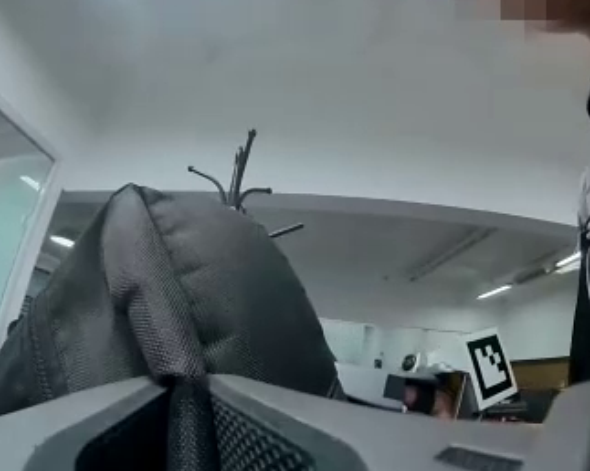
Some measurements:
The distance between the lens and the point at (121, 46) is 5.8 ft.
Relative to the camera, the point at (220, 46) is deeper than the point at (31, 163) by 1.7 ft.
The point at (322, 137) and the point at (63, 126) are 7.0 ft apart.
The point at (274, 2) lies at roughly 6.0 ft from the camera.
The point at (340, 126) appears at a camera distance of 6.6 ft.
